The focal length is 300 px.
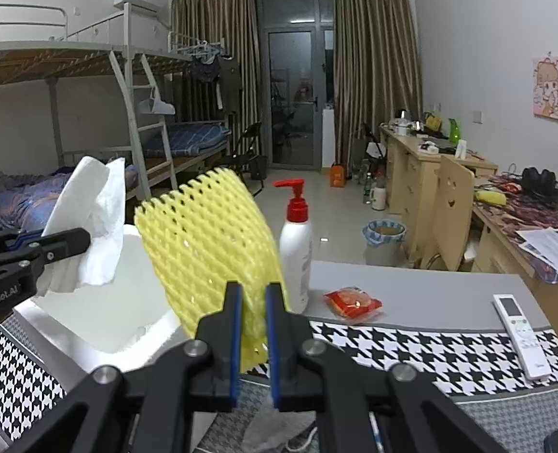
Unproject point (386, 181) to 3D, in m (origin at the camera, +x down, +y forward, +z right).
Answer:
(-0.431, 2.751, 1.055)

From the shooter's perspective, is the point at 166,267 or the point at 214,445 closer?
the point at 166,267

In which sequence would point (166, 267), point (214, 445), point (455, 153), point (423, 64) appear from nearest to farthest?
point (166, 267)
point (214, 445)
point (455, 153)
point (423, 64)

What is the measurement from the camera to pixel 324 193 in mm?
3138

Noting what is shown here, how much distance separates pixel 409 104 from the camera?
3176mm

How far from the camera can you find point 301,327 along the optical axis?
0.092 meters

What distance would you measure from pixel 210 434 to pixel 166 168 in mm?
2179

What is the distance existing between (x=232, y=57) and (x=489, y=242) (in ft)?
11.877

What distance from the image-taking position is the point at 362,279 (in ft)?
1.629

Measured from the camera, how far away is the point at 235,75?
3308 millimetres

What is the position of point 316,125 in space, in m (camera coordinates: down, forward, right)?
(-1.329, 3.729, 0.512)

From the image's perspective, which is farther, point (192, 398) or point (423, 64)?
point (423, 64)

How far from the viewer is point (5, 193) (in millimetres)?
1269

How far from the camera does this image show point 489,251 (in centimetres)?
75.5

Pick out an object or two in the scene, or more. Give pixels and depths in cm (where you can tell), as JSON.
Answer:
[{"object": "grey sock", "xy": [277, 431], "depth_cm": 23.3}, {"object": "towel", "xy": [98, 219], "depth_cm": 18.5}, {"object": "foam box", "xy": [98, 320], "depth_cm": 28.0}, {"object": "houndstooth mat", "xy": [421, 344], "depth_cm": 35.1}, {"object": "red packet", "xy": [354, 303], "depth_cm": 40.6}, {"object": "white remote", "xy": [523, 335]}]

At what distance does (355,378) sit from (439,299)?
453 mm

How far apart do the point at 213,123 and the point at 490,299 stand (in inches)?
144.93

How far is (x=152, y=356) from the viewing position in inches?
6.09
